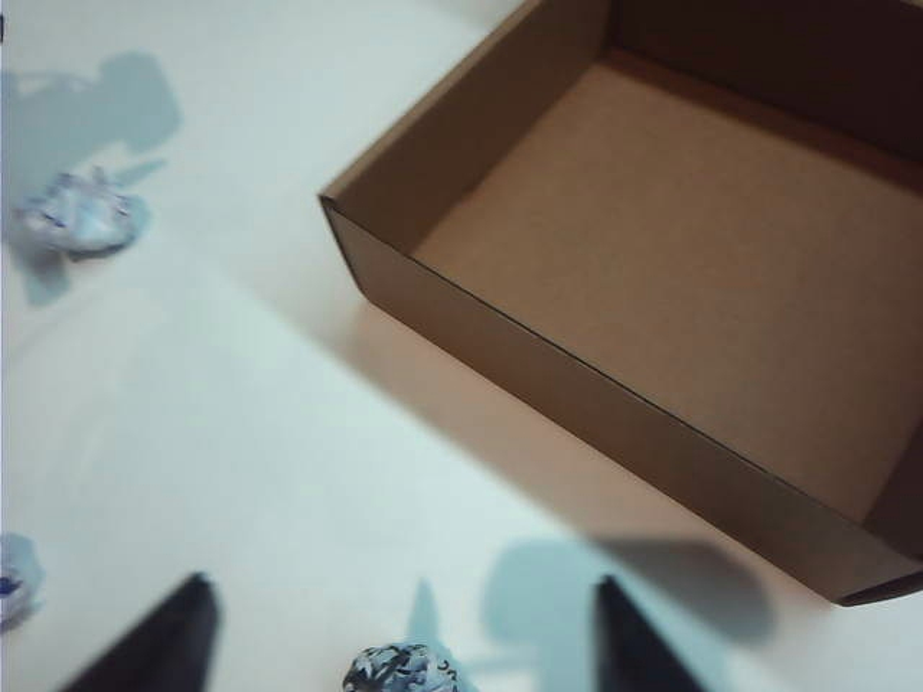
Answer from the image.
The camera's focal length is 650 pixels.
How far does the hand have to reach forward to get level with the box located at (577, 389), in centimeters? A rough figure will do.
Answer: The box located at (577, 389) is 10 cm ahead.
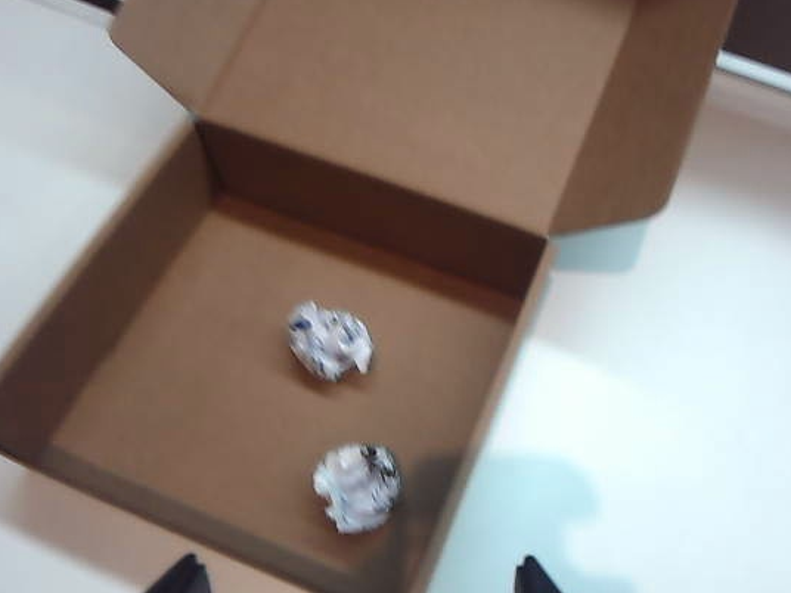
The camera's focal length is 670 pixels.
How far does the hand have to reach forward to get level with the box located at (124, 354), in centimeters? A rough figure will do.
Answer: The box located at (124, 354) is 23 cm ahead.
